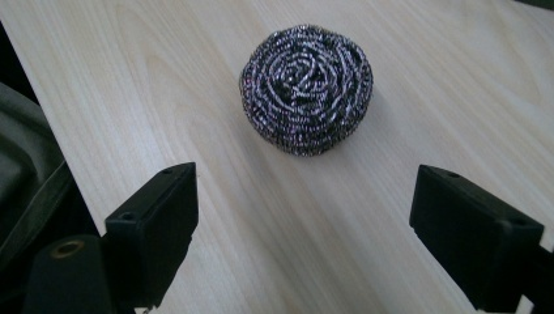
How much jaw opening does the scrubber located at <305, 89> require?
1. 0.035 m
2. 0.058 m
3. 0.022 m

2. 0.058 m

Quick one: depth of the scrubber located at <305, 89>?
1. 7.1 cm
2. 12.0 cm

2. 12.0 cm

